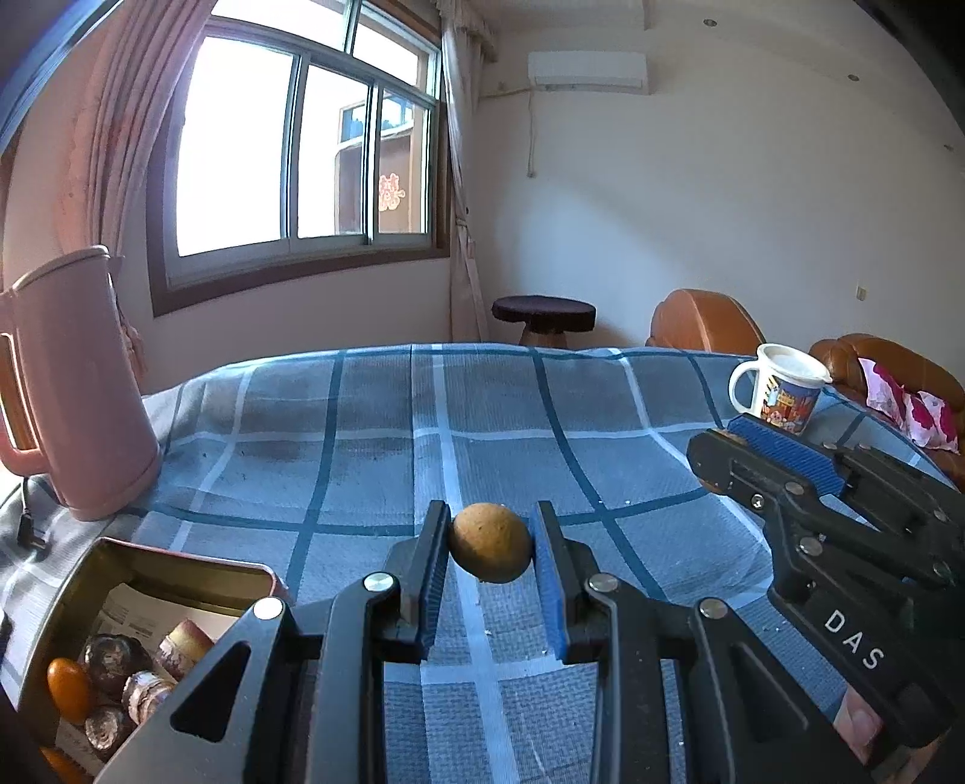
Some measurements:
For the small brown fruit near (492, 550), the width is 1.0 in.
The camera sees the checked cloth near (386, 435) at a depth of 12.2 in.
